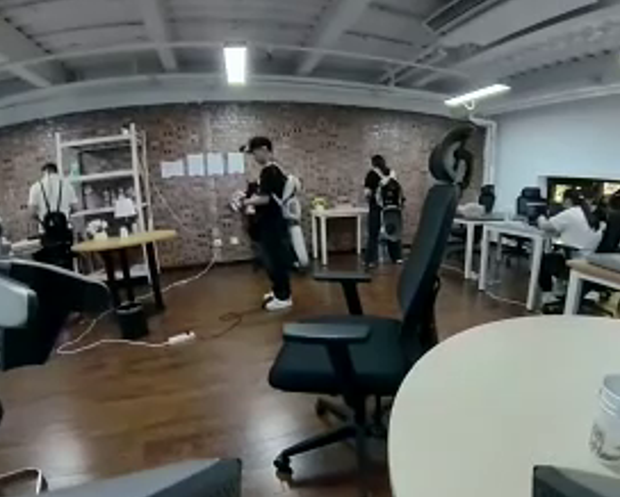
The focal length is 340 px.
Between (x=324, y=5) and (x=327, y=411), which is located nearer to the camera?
(x=327, y=411)

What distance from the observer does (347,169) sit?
212.46 inches

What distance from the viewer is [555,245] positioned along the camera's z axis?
2.665m

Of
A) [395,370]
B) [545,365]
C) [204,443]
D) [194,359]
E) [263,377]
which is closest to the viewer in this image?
[545,365]

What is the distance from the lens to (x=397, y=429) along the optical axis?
440 mm

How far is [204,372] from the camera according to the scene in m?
2.114

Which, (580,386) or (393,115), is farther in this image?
(393,115)

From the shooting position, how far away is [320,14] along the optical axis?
11.491 feet

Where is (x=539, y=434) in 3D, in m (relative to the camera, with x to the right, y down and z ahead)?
(0.324, 0.264, 0.377)

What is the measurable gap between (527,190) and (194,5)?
4.930 meters

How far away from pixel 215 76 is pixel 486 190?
4021 mm

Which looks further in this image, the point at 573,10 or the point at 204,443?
the point at 573,10

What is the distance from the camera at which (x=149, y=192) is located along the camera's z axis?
15.787 feet

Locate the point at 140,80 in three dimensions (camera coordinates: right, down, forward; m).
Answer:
(-2.247, -2.200, 4.296)

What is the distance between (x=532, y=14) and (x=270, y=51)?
3154 mm

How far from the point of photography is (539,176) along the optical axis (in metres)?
4.576

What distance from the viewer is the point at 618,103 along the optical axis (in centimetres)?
312.4

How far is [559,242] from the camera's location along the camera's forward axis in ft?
8.156

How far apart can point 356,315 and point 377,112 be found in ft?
15.550

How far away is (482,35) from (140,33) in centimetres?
354.5

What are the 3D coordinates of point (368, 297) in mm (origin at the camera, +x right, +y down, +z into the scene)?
(584, 494, 3428)

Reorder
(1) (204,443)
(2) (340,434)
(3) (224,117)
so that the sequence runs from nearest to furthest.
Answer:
(2) (340,434), (1) (204,443), (3) (224,117)

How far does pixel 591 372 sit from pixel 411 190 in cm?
539.4
